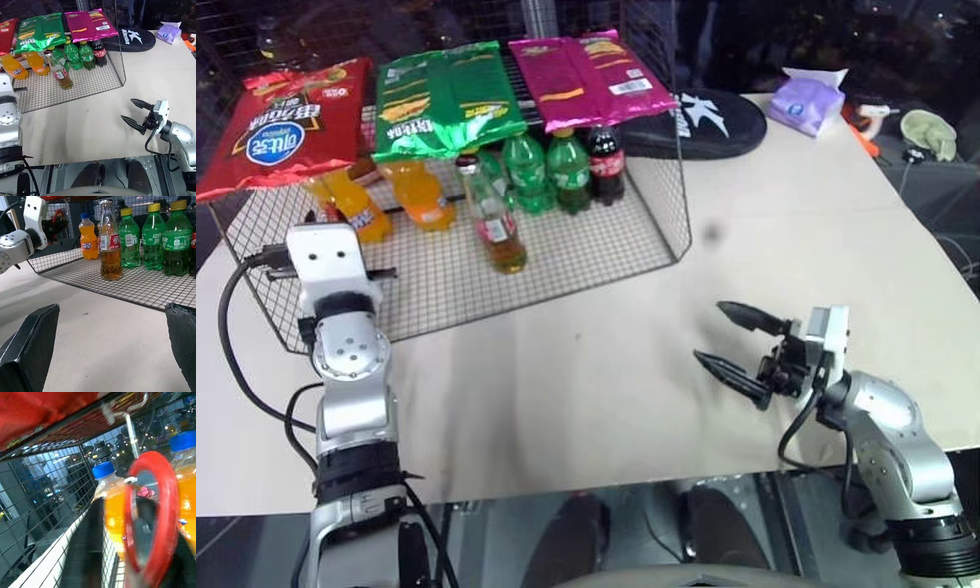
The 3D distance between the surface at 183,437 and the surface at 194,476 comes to 4.4 centimetres.
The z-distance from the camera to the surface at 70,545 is 6.8 centimetres.
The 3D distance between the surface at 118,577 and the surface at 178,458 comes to 18.2 centimetres.
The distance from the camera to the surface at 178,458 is 17.8 centimetres.
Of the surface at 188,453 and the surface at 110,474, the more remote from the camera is the surface at 110,474.
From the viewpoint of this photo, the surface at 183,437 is 16.8 centimetres away.
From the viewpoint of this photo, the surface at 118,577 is 23.1 centimetres away.
